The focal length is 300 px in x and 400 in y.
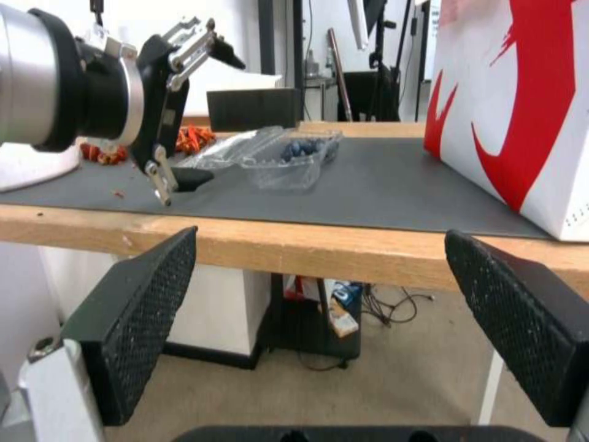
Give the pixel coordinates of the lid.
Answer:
[236,148]

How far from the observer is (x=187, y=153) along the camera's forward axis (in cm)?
52.9

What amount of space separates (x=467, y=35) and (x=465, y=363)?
115.6 centimetres

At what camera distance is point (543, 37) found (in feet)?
0.79

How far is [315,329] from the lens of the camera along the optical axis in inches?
50.42

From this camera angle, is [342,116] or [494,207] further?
[342,116]

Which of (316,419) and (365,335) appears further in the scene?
(365,335)

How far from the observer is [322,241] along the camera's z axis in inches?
10.13

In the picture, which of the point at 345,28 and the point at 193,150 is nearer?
the point at 193,150

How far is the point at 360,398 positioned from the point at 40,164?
1049 mm

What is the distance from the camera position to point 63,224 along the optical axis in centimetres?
30.6

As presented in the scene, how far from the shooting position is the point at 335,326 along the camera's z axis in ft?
4.09

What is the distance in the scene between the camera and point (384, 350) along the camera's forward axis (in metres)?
1.27

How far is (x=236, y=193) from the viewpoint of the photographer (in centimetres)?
35.5

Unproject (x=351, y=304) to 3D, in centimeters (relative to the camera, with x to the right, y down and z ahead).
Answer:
(26.4, 28.5, 138.4)

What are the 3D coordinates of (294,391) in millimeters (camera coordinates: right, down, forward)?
(-1, 477, 1123)

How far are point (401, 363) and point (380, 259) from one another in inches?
43.58

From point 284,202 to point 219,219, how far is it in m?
0.07
